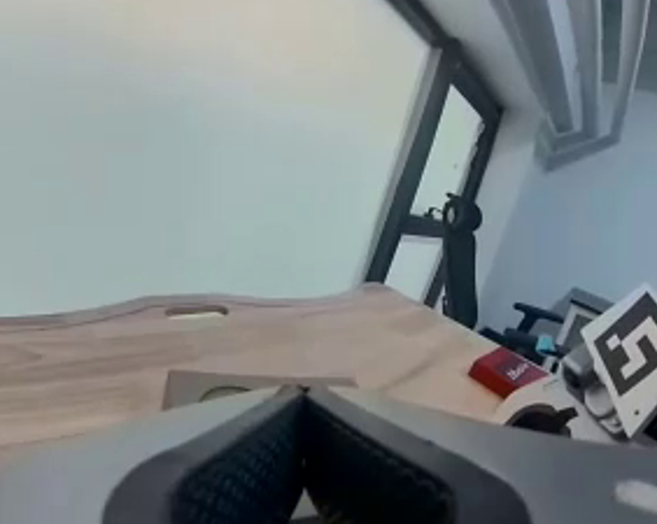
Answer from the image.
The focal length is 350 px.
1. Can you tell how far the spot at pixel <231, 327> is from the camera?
589 mm
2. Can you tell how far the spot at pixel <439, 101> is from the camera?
1473 mm
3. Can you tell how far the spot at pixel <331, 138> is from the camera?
1185 mm
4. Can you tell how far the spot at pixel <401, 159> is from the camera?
1532 mm
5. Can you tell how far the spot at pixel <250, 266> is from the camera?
1157 mm
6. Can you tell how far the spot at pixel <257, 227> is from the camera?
1107 mm
